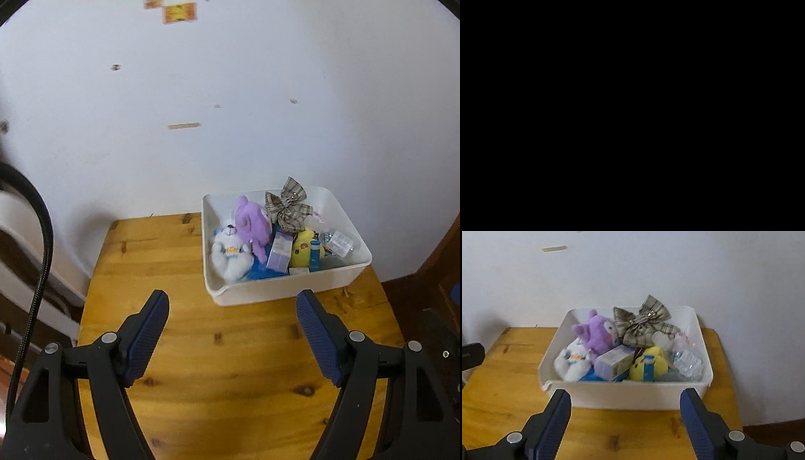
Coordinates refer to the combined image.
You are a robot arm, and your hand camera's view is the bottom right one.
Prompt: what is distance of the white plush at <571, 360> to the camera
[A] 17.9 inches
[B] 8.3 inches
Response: A

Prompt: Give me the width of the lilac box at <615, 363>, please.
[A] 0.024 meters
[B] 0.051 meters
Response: B

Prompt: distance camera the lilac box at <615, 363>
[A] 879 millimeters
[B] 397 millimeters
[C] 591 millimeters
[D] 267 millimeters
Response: B

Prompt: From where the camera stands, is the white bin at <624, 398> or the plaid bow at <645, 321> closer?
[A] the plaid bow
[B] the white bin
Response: B

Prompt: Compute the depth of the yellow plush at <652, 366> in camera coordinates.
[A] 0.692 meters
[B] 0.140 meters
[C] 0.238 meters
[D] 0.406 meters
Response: D

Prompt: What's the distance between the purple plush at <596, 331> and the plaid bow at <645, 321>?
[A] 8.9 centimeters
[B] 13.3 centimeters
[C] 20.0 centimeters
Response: B

